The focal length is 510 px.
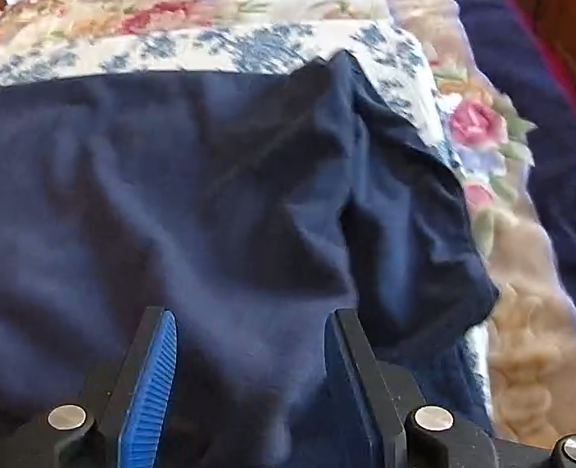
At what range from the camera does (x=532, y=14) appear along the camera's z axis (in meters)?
1.72

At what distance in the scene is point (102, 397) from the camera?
0.08 m

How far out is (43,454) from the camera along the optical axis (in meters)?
0.06

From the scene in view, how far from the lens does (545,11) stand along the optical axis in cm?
158.7

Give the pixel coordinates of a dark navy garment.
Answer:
[57, 227]

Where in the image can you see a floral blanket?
(516, 293)

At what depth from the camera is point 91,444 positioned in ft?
0.23

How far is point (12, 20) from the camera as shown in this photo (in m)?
1.33
